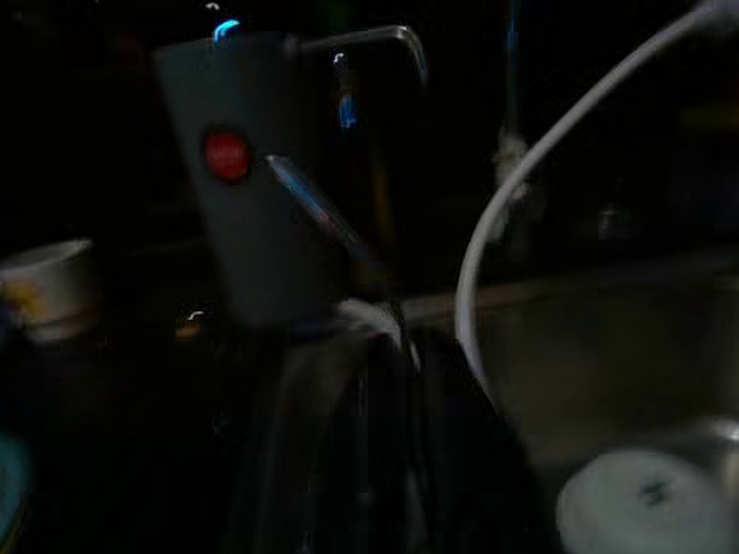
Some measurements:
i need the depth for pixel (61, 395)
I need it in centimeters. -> approximately 38.2 centimeters
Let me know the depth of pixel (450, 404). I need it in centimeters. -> approximately 7.5 centimeters
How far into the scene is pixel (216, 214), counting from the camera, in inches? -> approximately 15.6 inches
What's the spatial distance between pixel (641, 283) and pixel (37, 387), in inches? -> approximately 20.7 inches
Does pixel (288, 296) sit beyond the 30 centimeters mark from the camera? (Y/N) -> Y
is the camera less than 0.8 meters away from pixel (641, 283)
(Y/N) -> Y
